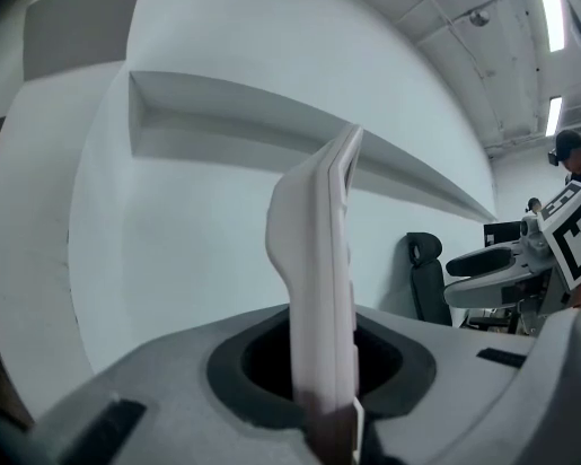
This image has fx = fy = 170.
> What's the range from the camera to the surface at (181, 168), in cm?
Around 42.4 centimetres.
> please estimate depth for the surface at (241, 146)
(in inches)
Around 19.1 inches.
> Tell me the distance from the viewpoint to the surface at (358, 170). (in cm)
Around 65.9 centimetres.
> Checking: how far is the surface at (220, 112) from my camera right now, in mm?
Around 427 millimetres.
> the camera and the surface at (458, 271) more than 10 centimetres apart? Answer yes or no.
Yes.
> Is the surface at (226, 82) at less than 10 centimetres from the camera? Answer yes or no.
No.
